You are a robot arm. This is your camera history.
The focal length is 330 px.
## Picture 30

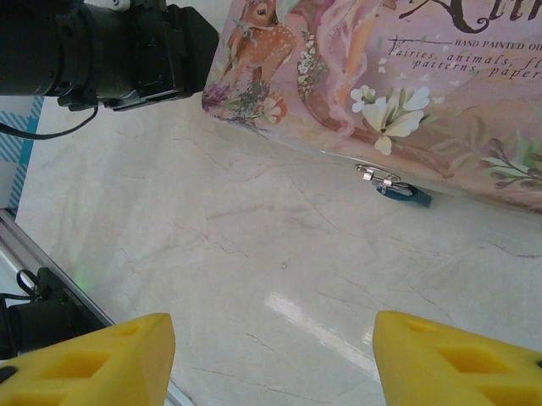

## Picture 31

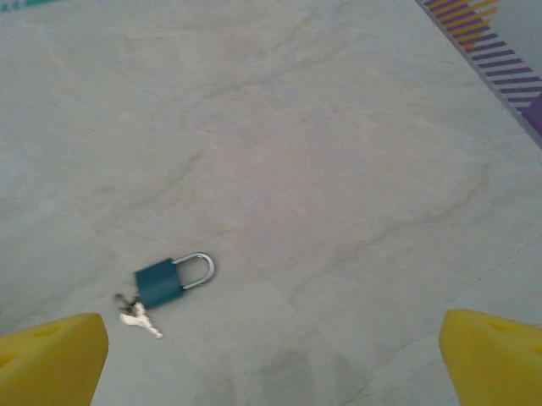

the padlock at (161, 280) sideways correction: 6.6 centimeters left
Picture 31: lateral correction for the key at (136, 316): left
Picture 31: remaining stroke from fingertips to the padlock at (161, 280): 9.2 centimeters
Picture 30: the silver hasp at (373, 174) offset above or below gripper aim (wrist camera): 1.3 centimeters up
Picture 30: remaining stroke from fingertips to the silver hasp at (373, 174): 8.6 centimeters
